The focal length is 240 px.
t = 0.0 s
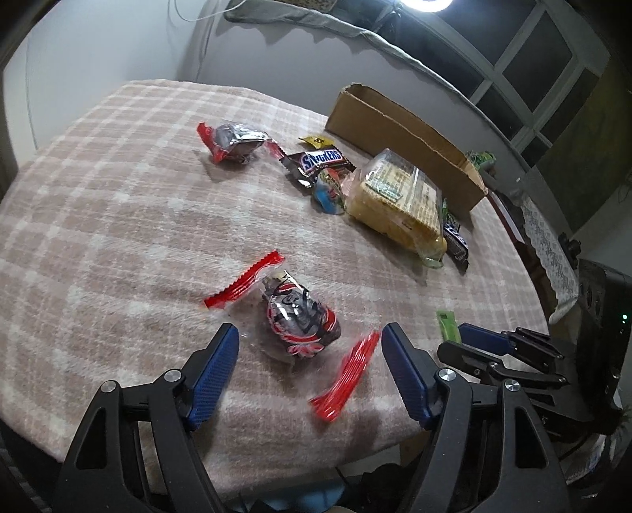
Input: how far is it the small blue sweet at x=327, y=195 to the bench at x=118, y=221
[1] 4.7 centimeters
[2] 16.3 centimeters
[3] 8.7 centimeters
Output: 2
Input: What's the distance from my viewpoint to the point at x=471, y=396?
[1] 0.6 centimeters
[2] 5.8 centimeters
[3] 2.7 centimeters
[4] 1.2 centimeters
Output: 2
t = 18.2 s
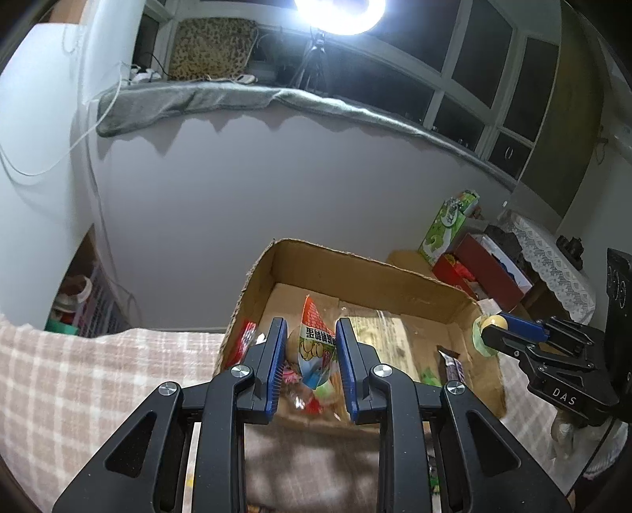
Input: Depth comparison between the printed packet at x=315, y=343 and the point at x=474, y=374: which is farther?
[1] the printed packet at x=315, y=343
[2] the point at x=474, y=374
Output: 2
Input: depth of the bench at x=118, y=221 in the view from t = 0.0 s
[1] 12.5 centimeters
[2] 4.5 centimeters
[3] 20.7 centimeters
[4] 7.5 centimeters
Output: 1
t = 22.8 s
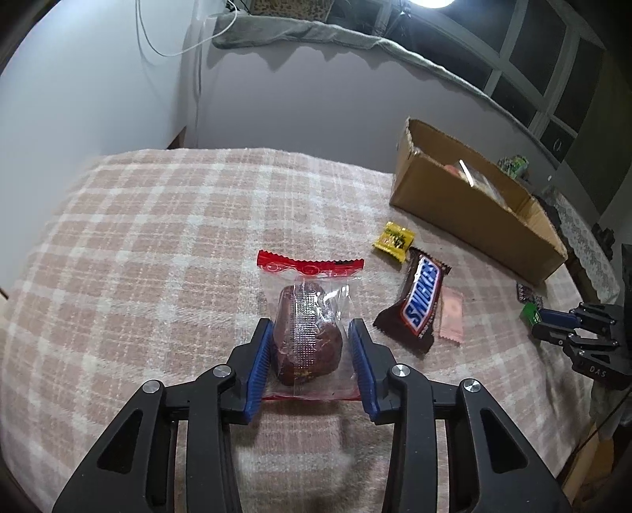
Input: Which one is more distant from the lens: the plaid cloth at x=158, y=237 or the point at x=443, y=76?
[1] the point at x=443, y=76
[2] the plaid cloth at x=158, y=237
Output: 1
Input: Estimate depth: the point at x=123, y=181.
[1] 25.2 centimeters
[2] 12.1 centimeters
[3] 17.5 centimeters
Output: 3
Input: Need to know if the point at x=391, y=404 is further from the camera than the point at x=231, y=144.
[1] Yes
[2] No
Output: 2
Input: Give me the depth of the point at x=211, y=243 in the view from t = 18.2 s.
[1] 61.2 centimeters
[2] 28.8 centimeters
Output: 1
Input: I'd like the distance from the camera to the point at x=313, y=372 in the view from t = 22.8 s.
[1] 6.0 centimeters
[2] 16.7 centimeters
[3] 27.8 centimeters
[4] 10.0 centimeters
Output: 4
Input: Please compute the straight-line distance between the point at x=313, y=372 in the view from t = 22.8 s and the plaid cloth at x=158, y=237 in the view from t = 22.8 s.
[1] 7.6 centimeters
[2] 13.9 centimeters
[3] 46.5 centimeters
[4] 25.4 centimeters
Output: 2
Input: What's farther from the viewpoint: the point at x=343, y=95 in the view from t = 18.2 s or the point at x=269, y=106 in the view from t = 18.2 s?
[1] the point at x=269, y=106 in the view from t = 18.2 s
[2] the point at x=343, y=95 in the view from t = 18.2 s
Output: 2
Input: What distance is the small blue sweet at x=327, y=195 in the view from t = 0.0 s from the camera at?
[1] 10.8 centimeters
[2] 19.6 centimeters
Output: 2
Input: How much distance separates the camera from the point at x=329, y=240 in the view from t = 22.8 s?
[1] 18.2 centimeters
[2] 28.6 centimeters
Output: 1
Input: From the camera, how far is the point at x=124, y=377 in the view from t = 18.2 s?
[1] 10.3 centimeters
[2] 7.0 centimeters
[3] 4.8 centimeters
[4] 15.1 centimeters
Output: 4
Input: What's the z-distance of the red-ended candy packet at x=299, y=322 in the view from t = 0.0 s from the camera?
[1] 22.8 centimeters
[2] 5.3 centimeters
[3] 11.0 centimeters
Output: 3
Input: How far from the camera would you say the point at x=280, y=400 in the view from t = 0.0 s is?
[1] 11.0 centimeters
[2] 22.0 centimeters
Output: 1
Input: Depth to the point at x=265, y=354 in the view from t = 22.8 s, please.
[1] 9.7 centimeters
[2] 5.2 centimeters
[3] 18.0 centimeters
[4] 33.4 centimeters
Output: 1
